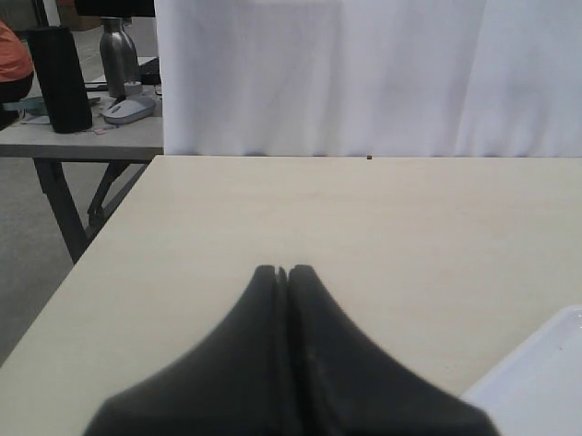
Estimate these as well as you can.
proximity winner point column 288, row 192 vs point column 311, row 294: point column 311, row 294
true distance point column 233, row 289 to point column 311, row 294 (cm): 37.6
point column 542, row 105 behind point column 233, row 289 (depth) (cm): 22.0
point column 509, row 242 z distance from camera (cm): 52.7
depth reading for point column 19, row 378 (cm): 37.8
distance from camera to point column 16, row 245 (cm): 179.0
